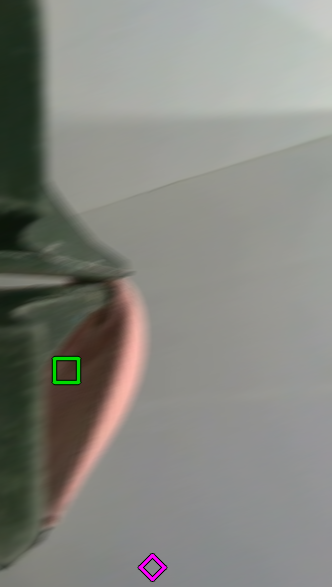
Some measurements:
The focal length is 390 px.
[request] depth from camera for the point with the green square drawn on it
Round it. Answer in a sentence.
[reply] In this image, the depth of the point with the green square drawn on it is roughly 0.13 m.
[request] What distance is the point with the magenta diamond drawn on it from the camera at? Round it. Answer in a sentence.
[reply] The scene depth at the point with the magenta diamond drawn on it is 0.52 m.
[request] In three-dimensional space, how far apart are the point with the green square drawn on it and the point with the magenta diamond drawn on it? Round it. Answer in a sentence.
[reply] As the crow flies, the point with the green square drawn on it to the point with the magenta diamond drawn on it is 0.52 m.
